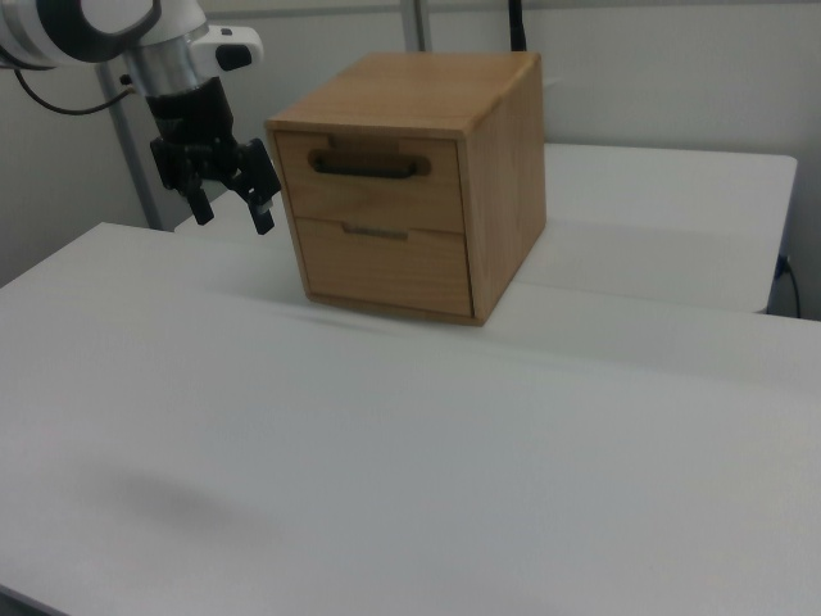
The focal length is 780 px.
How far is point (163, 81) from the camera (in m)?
0.727
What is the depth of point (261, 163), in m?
0.789
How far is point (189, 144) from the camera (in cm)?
77.1
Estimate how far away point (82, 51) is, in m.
0.635
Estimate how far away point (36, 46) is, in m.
0.634
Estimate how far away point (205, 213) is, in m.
0.885
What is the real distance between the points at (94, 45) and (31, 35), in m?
0.048
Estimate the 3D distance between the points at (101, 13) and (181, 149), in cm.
20.3
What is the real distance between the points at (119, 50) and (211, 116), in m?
0.119
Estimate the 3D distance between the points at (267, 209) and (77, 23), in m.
0.265
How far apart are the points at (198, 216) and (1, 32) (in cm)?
28.3
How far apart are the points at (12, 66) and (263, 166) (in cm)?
23.8
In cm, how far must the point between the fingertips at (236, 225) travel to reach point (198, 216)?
4.7
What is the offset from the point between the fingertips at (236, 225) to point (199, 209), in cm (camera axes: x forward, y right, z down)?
0.8, -4.4, -1.8
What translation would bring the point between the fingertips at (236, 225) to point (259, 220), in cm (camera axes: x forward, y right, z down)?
-4.1, 3.4, -0.1
